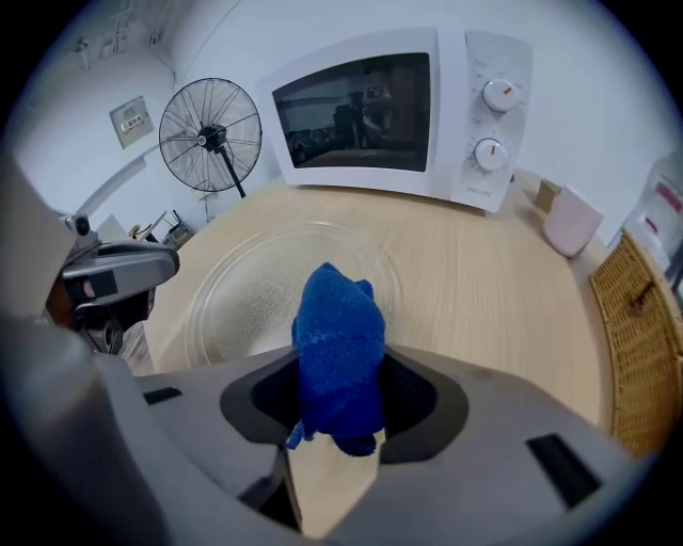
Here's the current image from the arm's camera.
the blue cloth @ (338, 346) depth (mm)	75
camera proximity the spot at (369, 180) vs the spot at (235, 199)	spot at (369, 180)
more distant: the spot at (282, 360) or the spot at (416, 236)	spot at (416, 236)
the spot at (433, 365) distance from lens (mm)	66
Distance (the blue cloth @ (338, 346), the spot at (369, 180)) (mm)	280
